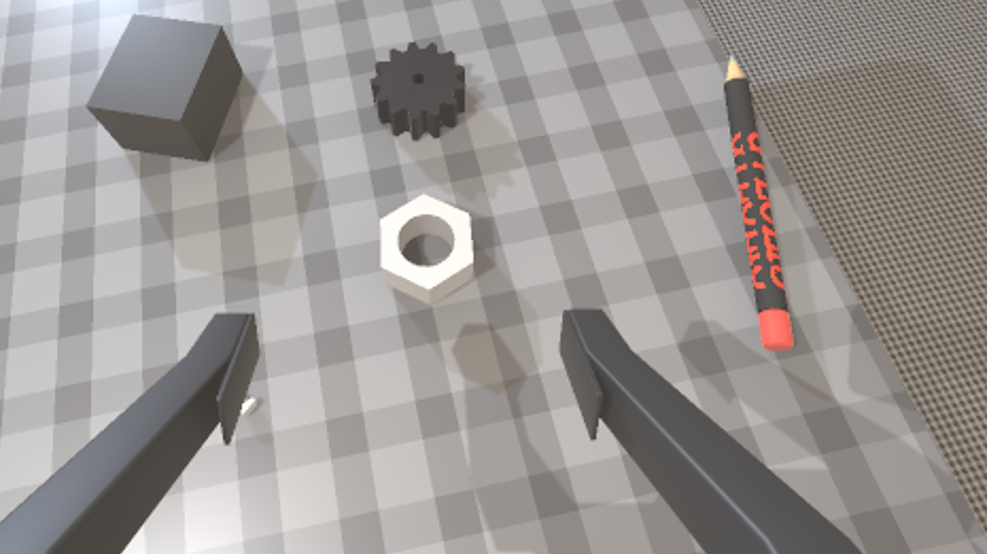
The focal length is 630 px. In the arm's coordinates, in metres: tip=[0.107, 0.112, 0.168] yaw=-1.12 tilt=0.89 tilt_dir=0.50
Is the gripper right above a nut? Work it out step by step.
Nut: at (417, 226)
Going straight down, the gripper lands at: (426, 407)
Error right in the image ≈ -0.002 m
Error up in the image ≈ 0.078 m
Image right, in the arm's axes = (cos(yaw), sin(yaw)) = (cos(-1.12), sin(-1.12)) = (0.436, -0.900)
Image up, in the arm's axes = (-sin(yaw), cos(yaw)) = (0.900, 0.436)
Move = error right * image right + error up * image up = -0.002 * (0.436, -0.900) + 0.078 * (0.900, 0.436) = (0.069, 0.036) m
Goal = tip + move = (0.107, 0.112) + (0.069, 0.036) = (0.176, 0.148) m
Length of the move = sqrt(0.069^2 + 0.036^2) = 0.078 m
Lined up (within 0.02 m)? 0.078 >= 0.02, so no
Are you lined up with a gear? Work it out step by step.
Gear: at (419, 90)
Going straight down, the gripper lands at: (426, 407)
Error right in the image ≈ 0.000 m
Error up in the image ≈ 0.145 m
Image right, in the arm's axes = (cos(yaw), sin(yaw)) = (cos(-1.12), sin(-1.12)) = (0.436, -0.900)
Image up, in the arm's axes = (-sin(yaw), cos(yaw)) = (0.900, 0.436)
Move = error right * image right + error up * image up = 0.000 * (0.436, -0.900) + 0.145 * (0.900, 0.436) = (0.131, 0.063) m
Goal = tip + move = (0.107, 0.112) + (0.131, 0.063) = (0.238, 0.175) m
Length of the move = sqrt(0.131^2 + 0.063^2) = 0.145 m
Lined up (within 0.02 m)? 0.145 >= 0.02, so no
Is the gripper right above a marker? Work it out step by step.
Marker: at (756, 215)
Going straight down, the gripper lands at: (426, 407)
Error right in the image ≈ 0.146 m
Error up in the image ≈ 0.077 m
Image right, in the arm's axes = (cos(yaw), sin(yaw)) = (cos(-1.12), sin(-1.12)) = (0.436, -0.900)
Image up, in the arm's axes = (-sin(yaw), cos(yaw)) = (0.900, 0.436)
Move = error right * image right + error up * image up = 0.146 * (0.436, -0.900) + 0.077 * (0.900, 0.436) = (0.133, -0.098) m
Goal = tip + move = (0.107, 0.112) + (0.133, -0.098) = (0.240, 0.014) m
Length of the move = sqrt(0.133^2 + (-0.098)^2) = 0.165 m
Lined up (within 0.02 m)? 0.165 >= 0.02, so no
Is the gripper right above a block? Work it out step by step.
Block: at (168, 88)
Going straight down, the gripper lands at: (426, 407)
Error right in the image ≈ -0.115 m
Error up in the image ≈ 0.140 m
Image right, in the arm's axes = (cos(yaw), sin(yaw)) = (cos(-1.12), sin(-1.12)) = (0.436, -0.900)
Image up, in the arm's axes = (-sin(yaw), cos(yaw)) = (0.900, 0.436)
Move = error right * image right + error up * image up = -0.115 * (0.436, -0.900) + 0.140 * (0.900, 0.436) = (0.076, 0.165) m
Goal = tip + move = (0.107, 0.112) + (0.076, 0.165) = (0.183, 0.277) m
Length of the move = sqrt(0.076^2 + 0.165^2) = 0.182 m
Lined up (within 0.02 m)? 0.182 >= 0.02, so no
